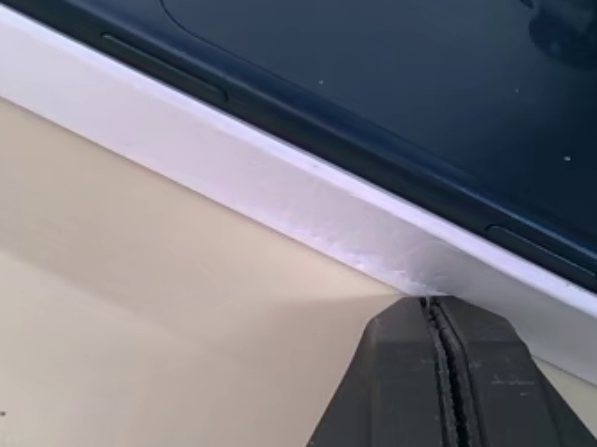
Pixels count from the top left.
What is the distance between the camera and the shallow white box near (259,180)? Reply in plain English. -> Around 9.3 cm.
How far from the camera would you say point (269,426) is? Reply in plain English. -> Estimated at 9.4 cm.
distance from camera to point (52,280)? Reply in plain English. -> Somewhere near 9.7 cm.
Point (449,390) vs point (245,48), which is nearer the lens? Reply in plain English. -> Point (449,390) is nearer.
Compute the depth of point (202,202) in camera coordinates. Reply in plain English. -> Depth: 10.5 cm.
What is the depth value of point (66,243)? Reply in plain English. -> The camera is 9.9 cm from point (66,243).
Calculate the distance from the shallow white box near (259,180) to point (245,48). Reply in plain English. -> approx 1.7 cm
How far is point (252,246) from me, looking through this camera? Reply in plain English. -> It's roughly 10.3 cm from the lens.
